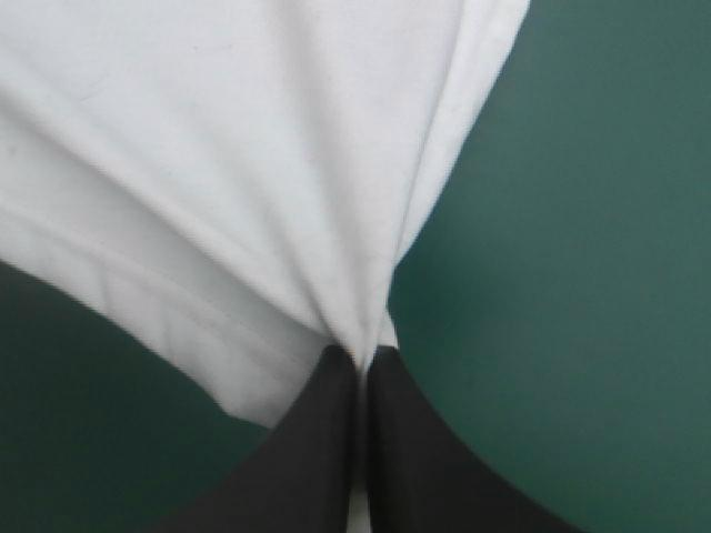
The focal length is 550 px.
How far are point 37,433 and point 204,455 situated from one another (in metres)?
0.086

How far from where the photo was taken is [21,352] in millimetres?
266

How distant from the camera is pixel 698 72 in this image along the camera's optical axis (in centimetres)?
23.7

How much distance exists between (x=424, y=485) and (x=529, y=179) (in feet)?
0.639

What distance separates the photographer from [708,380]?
9.22 inches

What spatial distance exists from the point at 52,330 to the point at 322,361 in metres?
0.212

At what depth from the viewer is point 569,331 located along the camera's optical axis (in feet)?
0.783

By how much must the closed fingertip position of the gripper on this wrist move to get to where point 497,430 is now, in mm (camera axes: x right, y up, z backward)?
(63, -53, -126)

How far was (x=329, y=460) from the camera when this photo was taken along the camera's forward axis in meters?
0.076

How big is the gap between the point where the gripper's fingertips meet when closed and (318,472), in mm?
49

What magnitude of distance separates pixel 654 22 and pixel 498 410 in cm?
18.2

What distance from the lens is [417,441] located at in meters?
0.081

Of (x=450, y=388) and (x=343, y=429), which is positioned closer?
(x=343, y=429)

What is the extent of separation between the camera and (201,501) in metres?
0.064

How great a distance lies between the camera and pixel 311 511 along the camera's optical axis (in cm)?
6.3

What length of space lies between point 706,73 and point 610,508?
193 mm

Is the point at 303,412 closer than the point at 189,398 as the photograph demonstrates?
Yes

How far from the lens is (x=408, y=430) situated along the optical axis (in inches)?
3.31

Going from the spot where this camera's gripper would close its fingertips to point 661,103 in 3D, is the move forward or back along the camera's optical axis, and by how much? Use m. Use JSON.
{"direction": "forward", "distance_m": 0.116}

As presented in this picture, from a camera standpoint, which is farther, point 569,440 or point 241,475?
point 569,440

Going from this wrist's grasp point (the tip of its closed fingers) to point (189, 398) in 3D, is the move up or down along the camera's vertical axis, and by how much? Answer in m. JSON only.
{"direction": "down", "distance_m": 0.042}

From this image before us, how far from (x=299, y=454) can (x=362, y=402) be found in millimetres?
34

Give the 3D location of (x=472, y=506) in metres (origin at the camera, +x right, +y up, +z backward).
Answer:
(0.014, -0.031, -0.065)

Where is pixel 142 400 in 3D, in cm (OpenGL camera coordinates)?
(-9.9, -7.5, -26.0)

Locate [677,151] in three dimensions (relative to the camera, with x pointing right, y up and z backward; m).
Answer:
(0.139, 0.038, -0.238)
